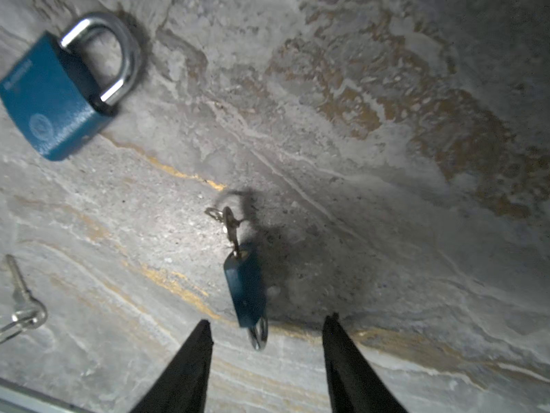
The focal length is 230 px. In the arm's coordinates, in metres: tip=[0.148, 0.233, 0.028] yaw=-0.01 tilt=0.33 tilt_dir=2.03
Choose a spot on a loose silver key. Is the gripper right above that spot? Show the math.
Loose silver key: pixel (20, 304)
Spot straight below the gripper: (271, 302)
Error right in the image ≈ -0.148 m
Error up in the image ≈ -0.012 m
Image right, in the arm's axes = (cos(yaw), sin(yaw)) = (cos(-0.01), sin(-0.01)) = (1.000, -0.010)
Image up, in the arm's axes = (-sin(yaw), cos(yaw)) = (0.010, 1.000)
Move = error right × image right + error up × image up = -0.148 × (1.000, -0.010) + (-0.012) × (0.010, 1.000) = (-0.148, -0.011) m
New position = tip + move = (0.148, 0.233) + (-0.148, -0.011) = (0.000, 0.222) m
Length of the move = √((-0.148)² + (-0.011)²) = 0.148 m
Lined up (within 0.02 m)? 0.148 ≥ 0.02, so no
